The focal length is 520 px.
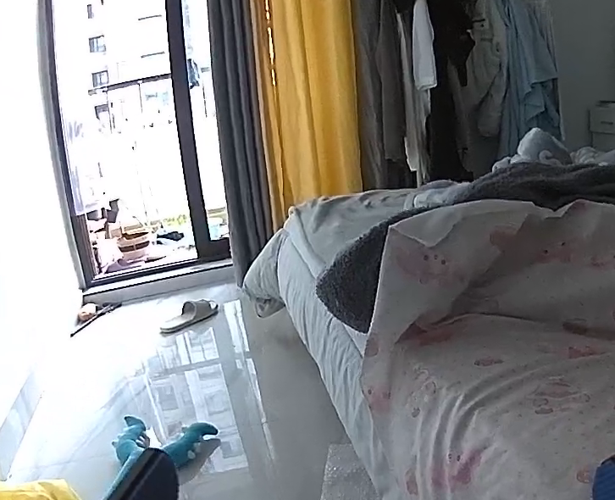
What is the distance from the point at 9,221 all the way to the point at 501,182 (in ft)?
5.16

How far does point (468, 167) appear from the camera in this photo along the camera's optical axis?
2.16m

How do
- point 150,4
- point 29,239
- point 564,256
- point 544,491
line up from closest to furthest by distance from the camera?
point 544,491 → point 564,256 → point 29,239 → point 150,4

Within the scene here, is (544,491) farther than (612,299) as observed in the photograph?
No

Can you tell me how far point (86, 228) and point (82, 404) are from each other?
1.24 m

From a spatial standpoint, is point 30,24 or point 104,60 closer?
point 30,24

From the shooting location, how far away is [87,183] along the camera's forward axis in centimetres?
240.0

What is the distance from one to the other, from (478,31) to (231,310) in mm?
1581

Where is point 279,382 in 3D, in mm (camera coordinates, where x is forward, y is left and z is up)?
(1403, 82, -361)

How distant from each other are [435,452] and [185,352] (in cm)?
133.7

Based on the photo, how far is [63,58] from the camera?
2.19m

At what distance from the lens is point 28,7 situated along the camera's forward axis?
72.69 inches

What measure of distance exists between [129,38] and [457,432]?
2655 millimetres

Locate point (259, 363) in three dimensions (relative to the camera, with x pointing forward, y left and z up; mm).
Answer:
(1524, 146, -335)

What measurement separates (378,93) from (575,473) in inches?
77.55

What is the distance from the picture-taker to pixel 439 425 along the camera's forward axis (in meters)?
0.46

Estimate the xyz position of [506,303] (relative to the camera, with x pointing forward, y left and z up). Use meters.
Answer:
(0.562, -0.227, -0.059)

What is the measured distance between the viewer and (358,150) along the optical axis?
2222 millimetres

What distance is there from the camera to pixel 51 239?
2.01 metres

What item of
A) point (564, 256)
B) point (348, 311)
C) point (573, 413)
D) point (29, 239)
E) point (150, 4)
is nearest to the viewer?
point (573, 413)

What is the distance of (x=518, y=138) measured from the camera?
2.18 meters

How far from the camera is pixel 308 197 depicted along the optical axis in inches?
85.34

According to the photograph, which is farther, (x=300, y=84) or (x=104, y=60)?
(x=104, y=60)
